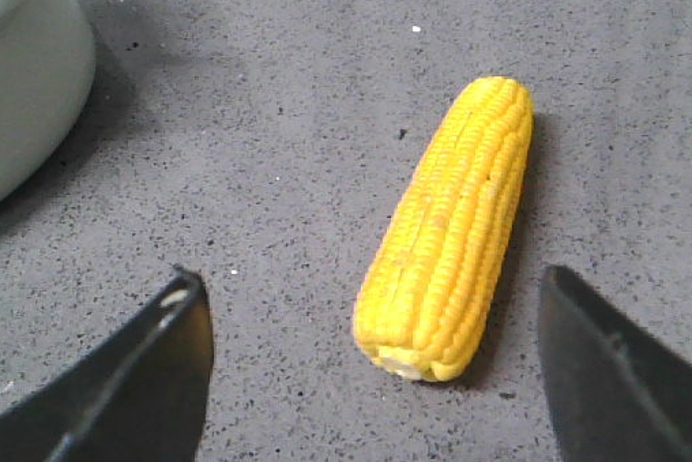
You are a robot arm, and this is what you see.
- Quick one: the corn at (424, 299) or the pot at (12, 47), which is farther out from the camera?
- The pot is further away.
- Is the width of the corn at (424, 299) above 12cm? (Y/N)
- N.
